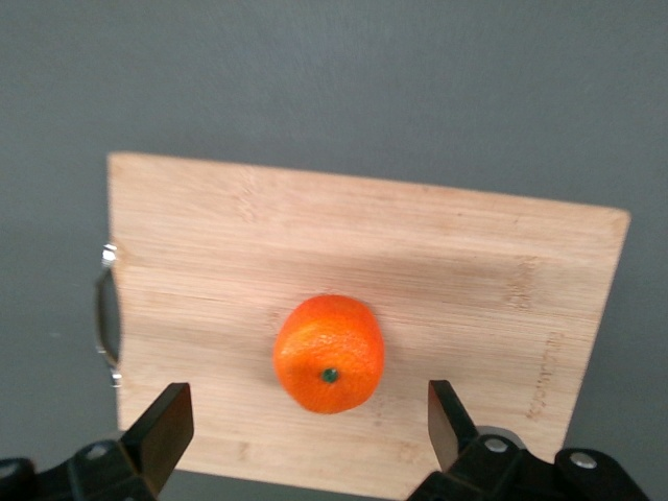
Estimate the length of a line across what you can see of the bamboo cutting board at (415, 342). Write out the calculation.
True size ~ 32.7 cm
Endpoints: (121, 309), (586, 362)
Apparent size = sqrt((586 - 121)**2 + (362 - 309)**2) = 468 px
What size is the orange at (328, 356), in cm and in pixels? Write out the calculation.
True size ~ 7.0 cm
Endpoints: (328, 295), (328, 412)
Apparent size = 412 - 295 = 117 px
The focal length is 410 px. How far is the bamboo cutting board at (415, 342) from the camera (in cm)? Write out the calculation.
Distance = focal length * true size / apparent size = 410 * 32.7 / 468 = 28.6 cm
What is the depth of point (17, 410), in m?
0.32
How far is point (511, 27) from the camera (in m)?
0.24
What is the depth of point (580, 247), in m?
0.26
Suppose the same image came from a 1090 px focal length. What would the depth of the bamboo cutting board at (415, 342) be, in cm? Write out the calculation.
Distance = focal length * true size / apparent size = 1090 * 32.7 / 468 = 76.2 cm
